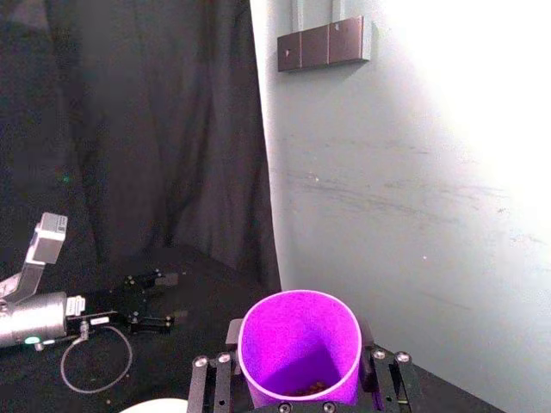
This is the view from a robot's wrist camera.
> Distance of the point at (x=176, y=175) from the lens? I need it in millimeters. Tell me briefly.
933 millimetres, roughly.
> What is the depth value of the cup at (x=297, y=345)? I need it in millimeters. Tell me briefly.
Around 164 millimetres.
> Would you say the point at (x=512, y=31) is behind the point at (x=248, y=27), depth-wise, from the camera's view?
no
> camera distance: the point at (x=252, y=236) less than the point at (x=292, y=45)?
no
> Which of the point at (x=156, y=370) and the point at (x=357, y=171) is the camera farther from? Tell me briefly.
The point at (x=357, y=171) sits farther back.
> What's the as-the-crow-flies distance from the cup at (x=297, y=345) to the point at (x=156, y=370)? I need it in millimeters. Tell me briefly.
Around 426 millimetres, point to point.
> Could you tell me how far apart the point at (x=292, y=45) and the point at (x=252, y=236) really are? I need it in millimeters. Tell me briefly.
They're about 534 millimetres apart.
